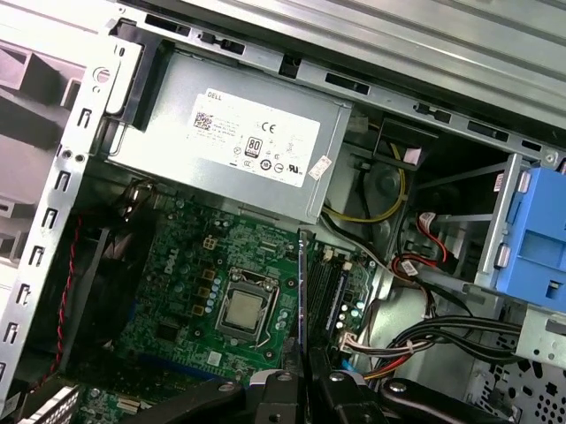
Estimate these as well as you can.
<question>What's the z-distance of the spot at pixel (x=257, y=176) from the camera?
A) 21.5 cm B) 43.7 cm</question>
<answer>A</answer>
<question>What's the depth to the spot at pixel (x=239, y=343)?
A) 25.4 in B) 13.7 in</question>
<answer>B</answer>
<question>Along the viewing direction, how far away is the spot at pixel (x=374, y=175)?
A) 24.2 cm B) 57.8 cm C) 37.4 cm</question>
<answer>C</answer>
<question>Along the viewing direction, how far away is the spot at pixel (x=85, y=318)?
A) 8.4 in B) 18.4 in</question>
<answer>A</answer>
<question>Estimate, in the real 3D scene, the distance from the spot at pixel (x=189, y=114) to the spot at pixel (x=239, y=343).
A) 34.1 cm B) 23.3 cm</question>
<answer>B</answer>
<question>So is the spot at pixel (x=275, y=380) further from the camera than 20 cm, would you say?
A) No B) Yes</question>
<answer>A</answer>
